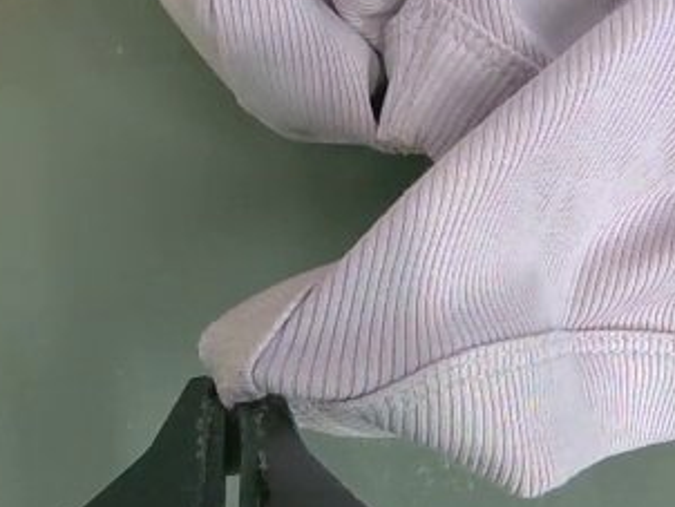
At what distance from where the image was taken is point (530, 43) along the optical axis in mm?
158

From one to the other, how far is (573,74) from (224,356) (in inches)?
2.86

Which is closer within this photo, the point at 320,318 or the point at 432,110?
the point at 320,318

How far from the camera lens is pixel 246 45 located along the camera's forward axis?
0.157 metres

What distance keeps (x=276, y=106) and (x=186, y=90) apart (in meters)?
0.040

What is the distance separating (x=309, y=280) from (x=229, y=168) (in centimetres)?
7.4

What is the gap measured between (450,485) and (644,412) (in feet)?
0.207

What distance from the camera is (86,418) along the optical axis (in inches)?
7.63

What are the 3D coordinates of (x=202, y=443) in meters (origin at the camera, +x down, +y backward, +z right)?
(0.024, -0.108, -0.017)

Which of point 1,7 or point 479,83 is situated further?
point 1,7

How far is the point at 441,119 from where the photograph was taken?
166 millimetres

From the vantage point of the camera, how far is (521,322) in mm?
145

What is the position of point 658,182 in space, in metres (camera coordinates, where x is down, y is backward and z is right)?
(-0.012, -0.159, 0.055)

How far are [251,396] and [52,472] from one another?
0.086 m

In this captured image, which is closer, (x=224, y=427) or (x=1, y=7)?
(x=224, y=427)

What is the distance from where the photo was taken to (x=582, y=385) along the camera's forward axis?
0.153 meters

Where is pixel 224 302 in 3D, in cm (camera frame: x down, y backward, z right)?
(1.2, -20.2, -2.7)

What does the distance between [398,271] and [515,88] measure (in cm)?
4.8

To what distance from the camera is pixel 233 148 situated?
203 millimetres

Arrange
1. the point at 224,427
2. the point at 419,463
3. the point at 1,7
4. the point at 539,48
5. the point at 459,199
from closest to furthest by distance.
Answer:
the point at 224,427 → the point at 459,199 → the point at 539,48 → the point at 1,7 → the point at 419,463

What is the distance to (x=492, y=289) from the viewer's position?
0.141m

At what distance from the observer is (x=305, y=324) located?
13.1 cm

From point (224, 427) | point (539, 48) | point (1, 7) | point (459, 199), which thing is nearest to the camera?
point (224, 427)
